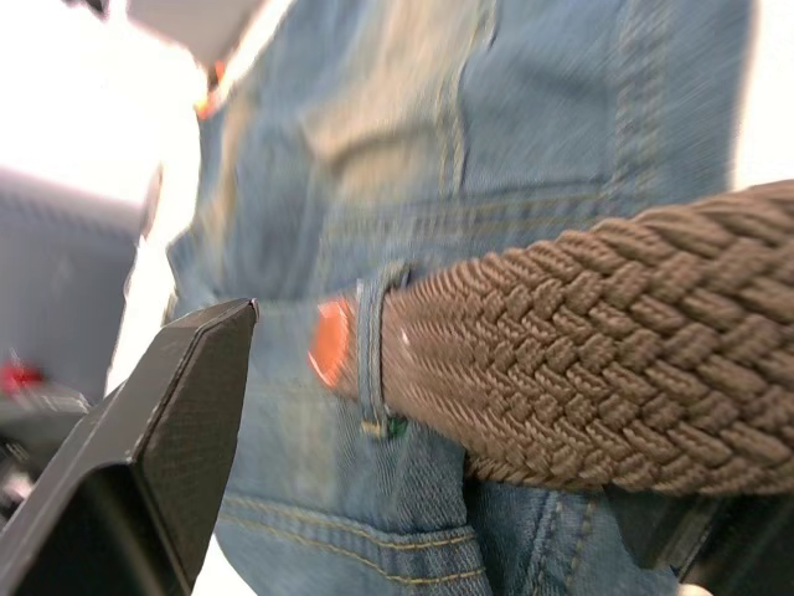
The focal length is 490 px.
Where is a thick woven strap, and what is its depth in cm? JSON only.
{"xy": [618, 353], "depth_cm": 6.4}
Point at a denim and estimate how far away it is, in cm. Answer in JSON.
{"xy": [410, 137], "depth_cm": 18.5}
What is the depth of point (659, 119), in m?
0.12
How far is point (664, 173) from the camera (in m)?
0.11
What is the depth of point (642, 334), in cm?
6.2
